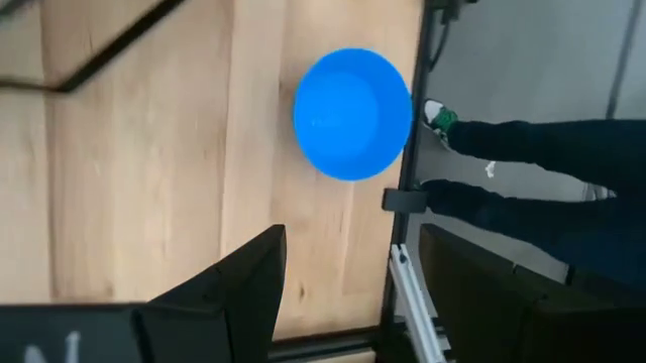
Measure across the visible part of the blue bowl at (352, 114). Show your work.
True size ≈ 12.0 cm
Opposite edges: (352, 48), (352, 180)
Size in the image = 180 − 48 = 132 px
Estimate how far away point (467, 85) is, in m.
1.32
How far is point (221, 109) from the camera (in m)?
0.30
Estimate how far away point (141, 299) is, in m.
0.30
